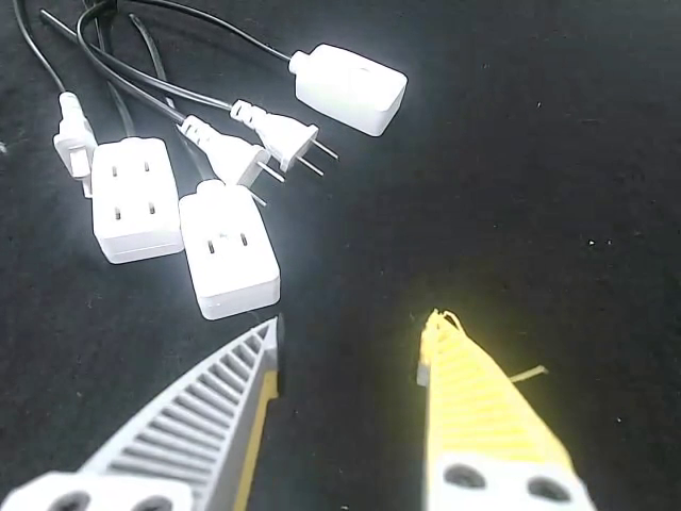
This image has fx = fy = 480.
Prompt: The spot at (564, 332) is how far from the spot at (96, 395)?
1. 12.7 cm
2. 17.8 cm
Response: 2

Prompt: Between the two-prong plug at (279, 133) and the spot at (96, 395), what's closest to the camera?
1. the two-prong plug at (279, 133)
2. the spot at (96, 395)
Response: 2

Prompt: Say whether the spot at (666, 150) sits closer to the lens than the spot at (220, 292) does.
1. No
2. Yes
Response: 1

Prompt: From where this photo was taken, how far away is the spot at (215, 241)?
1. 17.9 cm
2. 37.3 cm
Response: 1

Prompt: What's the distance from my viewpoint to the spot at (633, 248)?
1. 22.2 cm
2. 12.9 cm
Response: 1

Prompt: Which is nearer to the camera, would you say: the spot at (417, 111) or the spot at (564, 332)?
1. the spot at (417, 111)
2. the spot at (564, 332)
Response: 2

